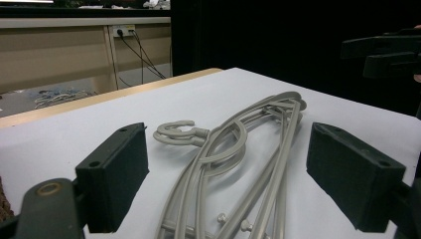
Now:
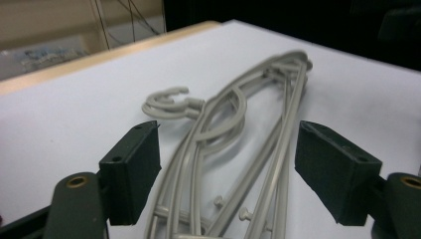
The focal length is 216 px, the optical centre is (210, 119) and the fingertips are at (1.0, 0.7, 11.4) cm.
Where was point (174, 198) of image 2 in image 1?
[181, 214]
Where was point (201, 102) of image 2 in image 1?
[206, 131]
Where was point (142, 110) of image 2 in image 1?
[153, 136]
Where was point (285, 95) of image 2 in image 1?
[282, 129]
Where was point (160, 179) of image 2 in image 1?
[168, 197]
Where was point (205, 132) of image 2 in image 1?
[209, 156]
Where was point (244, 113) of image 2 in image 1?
[245, 141]
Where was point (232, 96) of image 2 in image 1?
[234, 128]
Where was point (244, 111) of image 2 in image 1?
[245, 139]
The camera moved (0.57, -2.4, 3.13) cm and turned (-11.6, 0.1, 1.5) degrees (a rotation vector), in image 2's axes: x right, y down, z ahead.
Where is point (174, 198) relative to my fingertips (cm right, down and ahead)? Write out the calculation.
Same point in image 1: (181, 214)
Lens distortion: small
Without the rotation = (181, 214) rotated by (11.6, -0.1, -1.5) degrees = (184, 166)
Parallax in y = 166 - 198 = -32 px
Pixels from centre = 166 - 119 = 47 px
Depth = (focal length * move down - pixels from centre * move ahead) / parallax = (216 * (-2.4) - 47 * 3.13) / (-32) = (-518.4 - 147.11) / (-32) = -665.51 / (-32) = 20.8 cm
Right of the camera = (x - centre x) * depth / focal length = (174 - 210) * 20.8 / 216 = -3.5 cm
Down from the camera = (y - centre y) * depth / focal length = (198 - 119) * 20.8 / 216 = 7.6 cm
Offset = (right, down, depth) - fingertips = (-3.5, 7.6, 20.8) - (1.0, 0.7, 11.4) = (-4.5, 6.9, 9.4) cm
Between the fingers? no
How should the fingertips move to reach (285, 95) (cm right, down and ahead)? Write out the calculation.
Same point in image 1: (282, 129)
Lens distortion: small
Without the rotation = (282, 129) rotated by (11.6, -0.1, -1.5) degrees = (282, 83)
Parallax in y = 83 - 95 = -12 px
Pixels from centre = 83 - 119 = -36 px
Depth = (focal length * move down - pixels from centre * move ahead) / parallax = (216 * (-2.4) - (-36) * 3.13) / (-12) = (-518.4 - (-112.68)) / (-12) = -405.72 / (-12) = 33.8 cm
Right of the camera = (x - centre x) * depth / focal length = (285 - 210) * 33.8 / 216 = 11.7 cm
Down from the camera = (y - centre y) * depth / focal length = (95 - 119) * 33.8 / 216 = -3.8 cm
Offset = (right, down, depth) - fingertips = (11.7, -3.8, 33.8) - (1.0, 0.7, 11.4) = (10.7, -4.5, 22.4) cm
Between the fingers? no
